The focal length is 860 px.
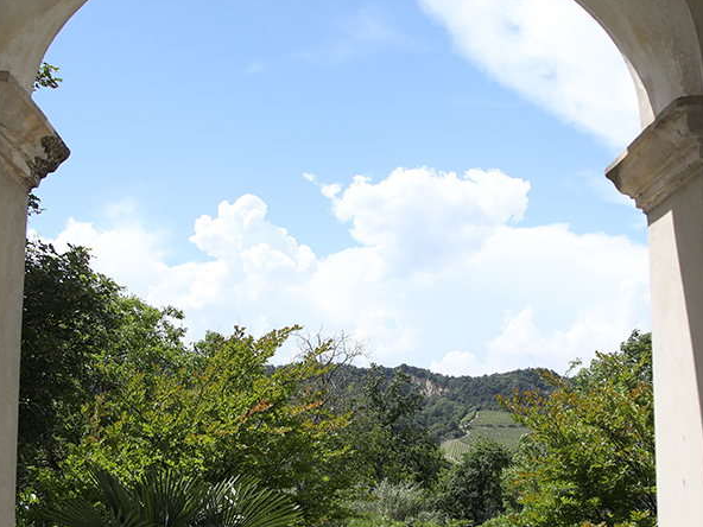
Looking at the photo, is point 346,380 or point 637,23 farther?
point 346,380

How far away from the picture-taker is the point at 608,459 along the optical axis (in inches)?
448

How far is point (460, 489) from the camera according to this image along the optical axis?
87.6 ft

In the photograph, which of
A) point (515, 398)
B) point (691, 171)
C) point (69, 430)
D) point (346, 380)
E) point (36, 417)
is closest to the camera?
point (691, 171)

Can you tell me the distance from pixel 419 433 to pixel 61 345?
26.3m

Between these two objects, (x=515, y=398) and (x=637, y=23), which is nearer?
(x=637, y=23)

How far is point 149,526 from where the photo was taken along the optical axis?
750cm

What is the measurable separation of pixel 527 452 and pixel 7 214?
1122 cm

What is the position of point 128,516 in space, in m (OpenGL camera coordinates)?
(-1.95, -2.23, -7.46)

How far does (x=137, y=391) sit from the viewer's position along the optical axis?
1036cm

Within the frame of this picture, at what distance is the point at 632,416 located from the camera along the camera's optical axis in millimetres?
11469

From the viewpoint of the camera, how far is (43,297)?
871 centimetres

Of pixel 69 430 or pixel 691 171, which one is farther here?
pixel 69 430

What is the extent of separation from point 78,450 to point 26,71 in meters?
6.39

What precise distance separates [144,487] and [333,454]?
12.4 ft

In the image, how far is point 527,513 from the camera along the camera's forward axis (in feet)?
40.2

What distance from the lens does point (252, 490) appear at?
8792 millimetres

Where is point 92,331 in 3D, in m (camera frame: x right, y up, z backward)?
(-2.86, -0.77, -9.50)

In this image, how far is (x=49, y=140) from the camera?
3.66 metres

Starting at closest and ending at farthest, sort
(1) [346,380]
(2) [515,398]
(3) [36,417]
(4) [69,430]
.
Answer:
(3) [36,417]
(4) [69,430]
(2) [515,398]
(1) [346,380]

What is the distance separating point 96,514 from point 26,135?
4.81 m

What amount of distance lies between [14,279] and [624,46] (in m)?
2.93

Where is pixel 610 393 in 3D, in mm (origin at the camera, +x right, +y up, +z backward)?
(3649, -1836, -11875)
